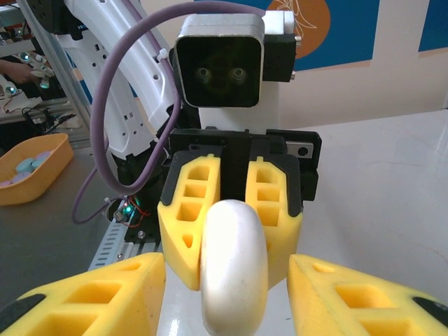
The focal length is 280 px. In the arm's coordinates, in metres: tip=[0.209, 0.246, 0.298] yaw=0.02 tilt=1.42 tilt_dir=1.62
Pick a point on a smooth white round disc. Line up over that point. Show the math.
Smooth white round disc: pixel (234, 265)
Spot straight below the gripper: (226, 266)
Error right in the picture ~ 0.004 m
Error up in the picture ~ -0.006 m
Picture right, in the arm's axes = (cos(yaw), sin(yaw)) = (cos(0.02), sin(0.02)) = (1.000, 0.020)
Picture up, in the arm's axes = (-sin(yaw), cos(yaw)) = (-0.020, 1.000)
Move = error right * picture right + error up * picture up = 0.004 * (1.000, 0.020) + (-0.006) * (-0.020, 1.000) = (0.004, -0.006) m
New position = tip + move = (0.209, 0.246) + (0.004, -0.006) = (0.213, 0.240) m
Distance to move = sqrt(0.004**2 + (-0.006)**2) = 0.007 m
Already lined up (within 0.02 m)? 0.007 < 0.02, so yes
